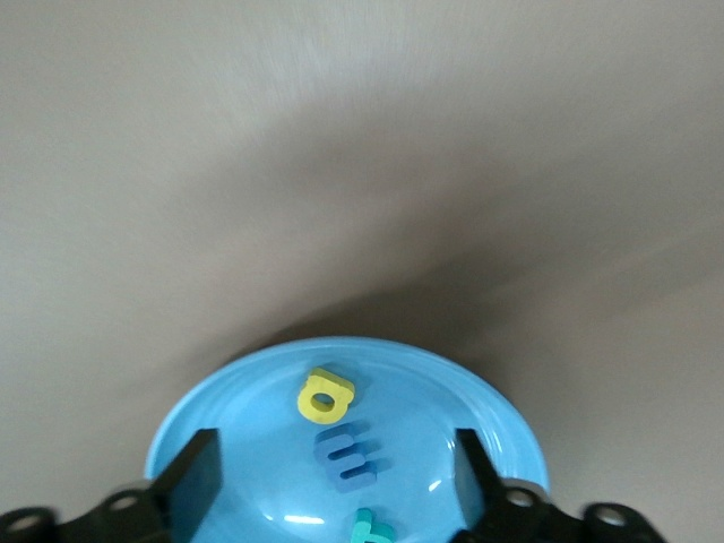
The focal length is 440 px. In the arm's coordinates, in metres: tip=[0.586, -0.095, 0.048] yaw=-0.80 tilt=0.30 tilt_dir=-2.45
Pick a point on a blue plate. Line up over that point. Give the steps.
Blue plate: at (279, 497)
Spot straight below the gripper: (345, 371)
Error right in the picture ≈ -0.039 m
Error up in the picture ≈ -0.082 m
Picture right, in the arm's axes = (cos(yaw), sin(yaw)) = (cos(-0.80), sin(-0.80)) = (0.697, -0.717)
Picture up, in the arm's axes = (-sin(yaw), cos(yaw)) = (0.717, 0.697)
Move = error right × picture right + error up × picture up = -0.039 × (0.697, -0.717) + (-0.082) × (0.717, 0.697) = (-0.086, -0.029) m
Goal = tip + move = (0.586, -0.095) + (-0.086, -0.029) = (0.500, -0.124) m
Distance to move = √((-0.086)² + (-0.029)²) = 0.091 m
Lined up to begin with (within 0.02 m)? 0.091 ≥ 0.02, so no
